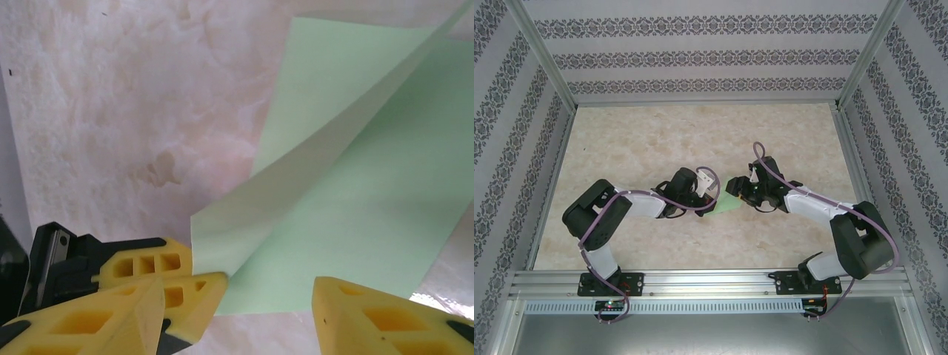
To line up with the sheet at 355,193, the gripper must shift right.
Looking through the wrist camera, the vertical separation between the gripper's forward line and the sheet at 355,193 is 11mm up.
